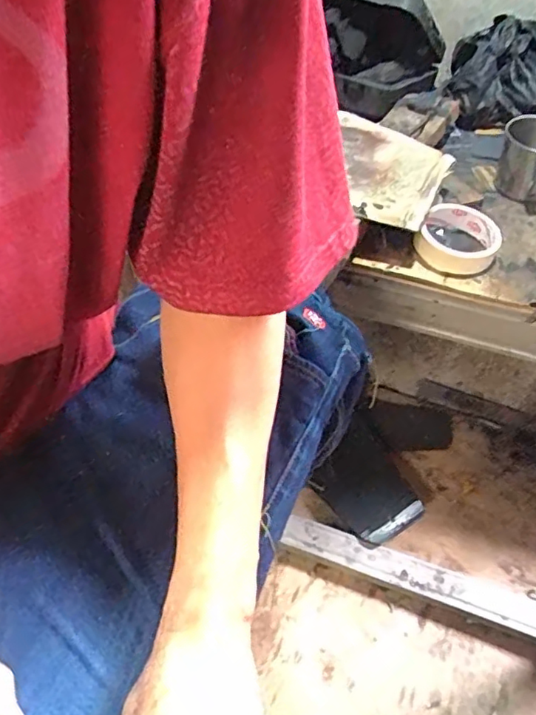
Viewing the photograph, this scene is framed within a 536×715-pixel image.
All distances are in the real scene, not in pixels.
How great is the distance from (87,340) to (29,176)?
22.3cm

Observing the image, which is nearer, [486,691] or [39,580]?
[39,580]

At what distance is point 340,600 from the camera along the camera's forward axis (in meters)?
1.174

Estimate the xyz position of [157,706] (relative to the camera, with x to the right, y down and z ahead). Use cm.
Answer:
(-5.9, 18.8, 30.9)

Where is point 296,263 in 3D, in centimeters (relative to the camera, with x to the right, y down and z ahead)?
(1.6, -5.3, 32.1)

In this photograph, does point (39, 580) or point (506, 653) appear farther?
point (506, 653)

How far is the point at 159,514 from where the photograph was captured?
1.295 ft

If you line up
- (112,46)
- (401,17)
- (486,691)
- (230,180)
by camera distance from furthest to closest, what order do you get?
(486,691) > (401,17) > (230,180) > (112,46)

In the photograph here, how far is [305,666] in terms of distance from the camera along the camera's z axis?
1.099 metres

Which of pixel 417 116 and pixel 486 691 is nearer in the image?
pixel 417 116

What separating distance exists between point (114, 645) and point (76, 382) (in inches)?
7.75

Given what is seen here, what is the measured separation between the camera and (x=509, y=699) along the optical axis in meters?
1.030

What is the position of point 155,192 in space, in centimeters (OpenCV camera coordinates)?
(-5.5, -8.2, 28.9)

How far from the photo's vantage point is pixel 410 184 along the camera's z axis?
61.0 cm

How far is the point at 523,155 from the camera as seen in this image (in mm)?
623

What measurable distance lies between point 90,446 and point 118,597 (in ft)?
0.379

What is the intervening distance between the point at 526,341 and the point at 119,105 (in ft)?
1.601

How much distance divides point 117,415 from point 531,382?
4.057 ft

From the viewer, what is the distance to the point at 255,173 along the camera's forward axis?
0.291m

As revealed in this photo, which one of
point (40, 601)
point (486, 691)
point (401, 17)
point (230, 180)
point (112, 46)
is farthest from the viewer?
point (486, 691)

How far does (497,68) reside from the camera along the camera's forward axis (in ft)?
2.509

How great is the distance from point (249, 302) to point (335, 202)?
78 mm

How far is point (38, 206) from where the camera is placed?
255mm
